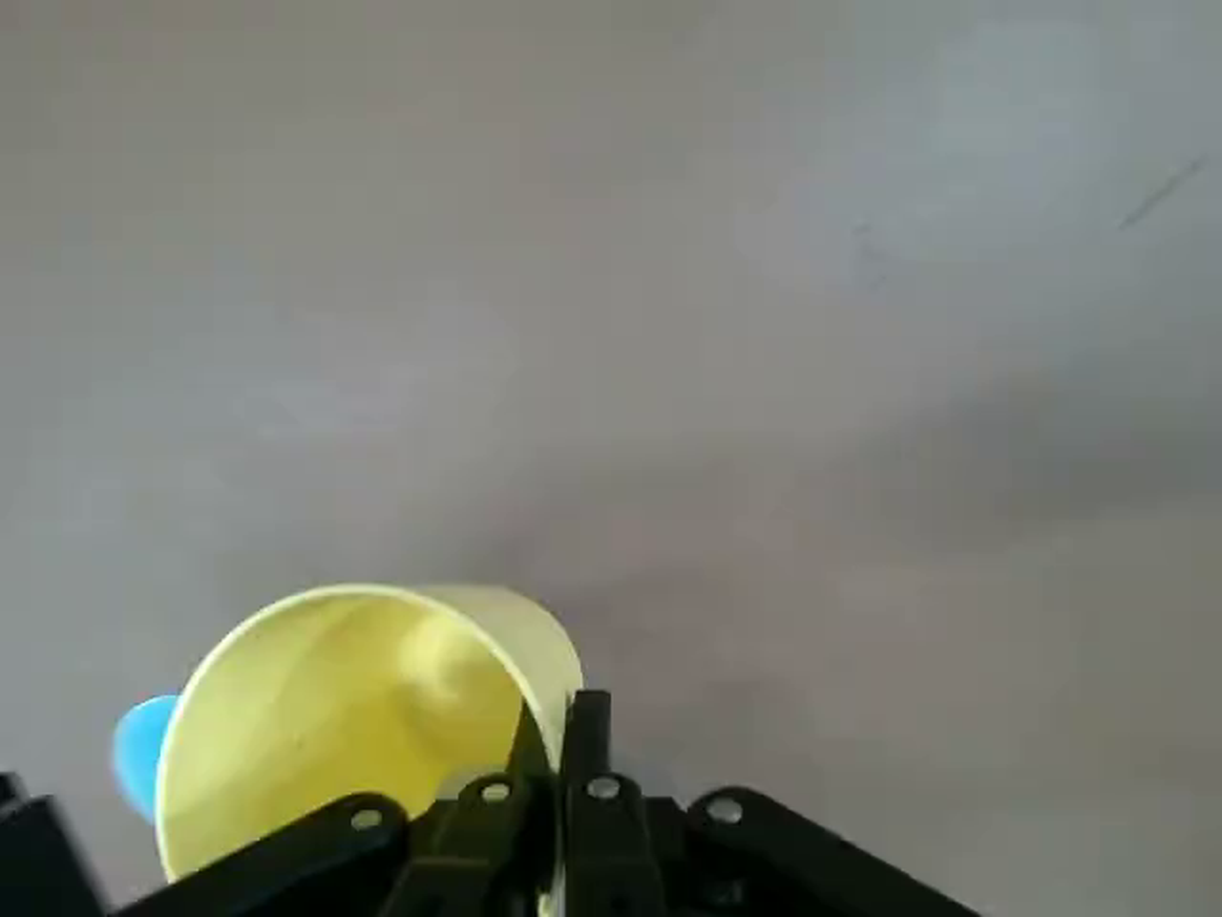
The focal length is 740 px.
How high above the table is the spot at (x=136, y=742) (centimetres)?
It's 2.4 cm up.
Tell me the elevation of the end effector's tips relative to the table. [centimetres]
The drop is 25.0 cm.
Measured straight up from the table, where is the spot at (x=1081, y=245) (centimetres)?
Its height is 0.0 cm.
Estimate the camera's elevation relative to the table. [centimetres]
The camera is at 39.0 cm.
